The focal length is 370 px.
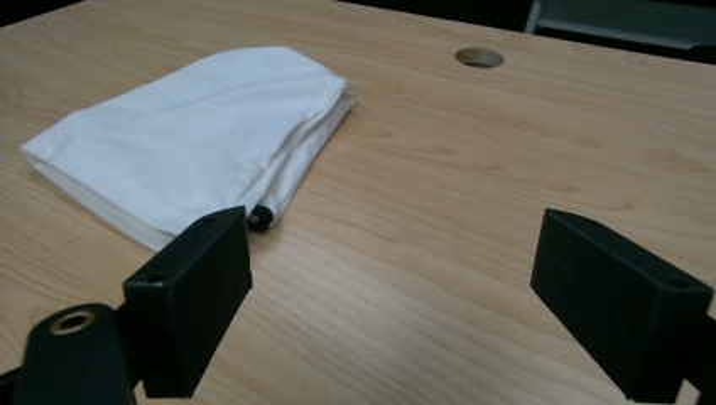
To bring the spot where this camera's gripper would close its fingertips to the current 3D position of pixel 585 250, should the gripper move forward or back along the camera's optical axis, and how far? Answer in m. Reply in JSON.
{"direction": "back", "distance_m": 0.033}

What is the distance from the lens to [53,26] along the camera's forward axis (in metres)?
0.457

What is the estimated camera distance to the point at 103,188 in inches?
8.73

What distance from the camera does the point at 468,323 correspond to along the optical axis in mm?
179

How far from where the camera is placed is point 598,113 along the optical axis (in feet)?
0.997

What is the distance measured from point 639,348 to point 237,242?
86 mm

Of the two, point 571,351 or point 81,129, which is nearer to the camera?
point 571,351

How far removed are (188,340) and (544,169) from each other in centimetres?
25.4

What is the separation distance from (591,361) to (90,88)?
1.449 ft

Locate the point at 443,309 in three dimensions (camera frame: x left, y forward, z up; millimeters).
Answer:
(-44, 184, -54)

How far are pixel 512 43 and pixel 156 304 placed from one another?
1.452ft

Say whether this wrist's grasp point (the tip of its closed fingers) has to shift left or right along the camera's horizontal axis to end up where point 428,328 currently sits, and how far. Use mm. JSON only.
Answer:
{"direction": "right", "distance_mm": 26}

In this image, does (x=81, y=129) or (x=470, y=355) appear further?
(x=81, y=129)

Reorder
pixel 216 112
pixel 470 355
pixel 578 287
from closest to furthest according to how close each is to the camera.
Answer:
pixel 578 287
pixel 470 355
pixel 216 112

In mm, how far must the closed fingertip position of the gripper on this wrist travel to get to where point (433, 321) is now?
89

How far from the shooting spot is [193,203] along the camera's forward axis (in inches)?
8.49

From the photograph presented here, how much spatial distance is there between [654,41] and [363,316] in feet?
5.995

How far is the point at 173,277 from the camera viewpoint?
64mm

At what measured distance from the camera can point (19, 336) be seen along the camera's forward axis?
17.7 cm

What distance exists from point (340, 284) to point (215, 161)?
116 mm

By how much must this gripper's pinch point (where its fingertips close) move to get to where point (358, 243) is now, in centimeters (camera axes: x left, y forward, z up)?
(0.8, 10.1, -1.5)

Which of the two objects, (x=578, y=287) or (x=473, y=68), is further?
(x=473, y=68)

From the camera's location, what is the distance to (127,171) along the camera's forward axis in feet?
0.755

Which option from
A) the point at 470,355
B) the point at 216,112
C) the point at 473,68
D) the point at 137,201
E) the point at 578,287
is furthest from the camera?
the point at 473,68

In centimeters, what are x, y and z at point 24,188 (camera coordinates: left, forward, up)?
(22.7, 24.9, 1.0)

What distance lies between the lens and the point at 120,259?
207 millimetres

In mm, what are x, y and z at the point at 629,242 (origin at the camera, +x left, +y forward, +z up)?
(-58, 77, -8)
